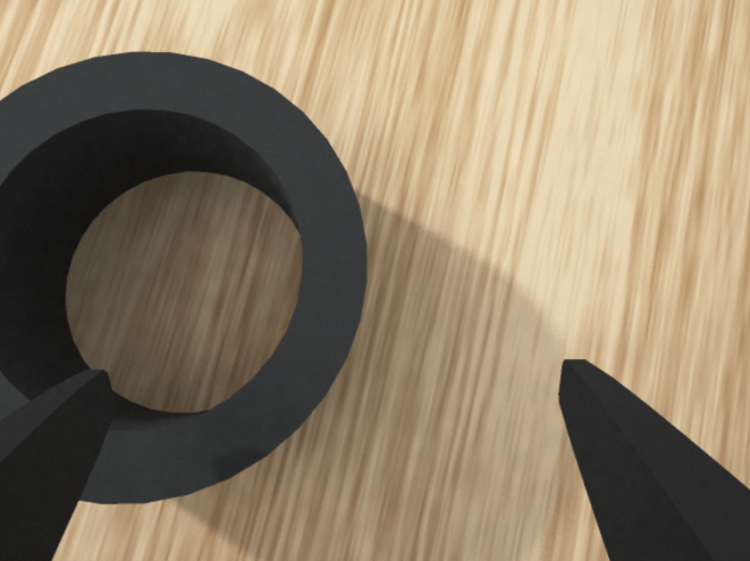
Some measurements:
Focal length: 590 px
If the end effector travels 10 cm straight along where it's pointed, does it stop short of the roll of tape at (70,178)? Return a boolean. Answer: False
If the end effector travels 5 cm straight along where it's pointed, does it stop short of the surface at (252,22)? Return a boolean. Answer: True
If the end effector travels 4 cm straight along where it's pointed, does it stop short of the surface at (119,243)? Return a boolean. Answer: True
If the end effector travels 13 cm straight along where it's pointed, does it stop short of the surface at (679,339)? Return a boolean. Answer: False
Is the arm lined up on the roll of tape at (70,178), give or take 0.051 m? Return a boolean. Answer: False
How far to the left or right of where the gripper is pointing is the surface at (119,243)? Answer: Left 7.3 cm.
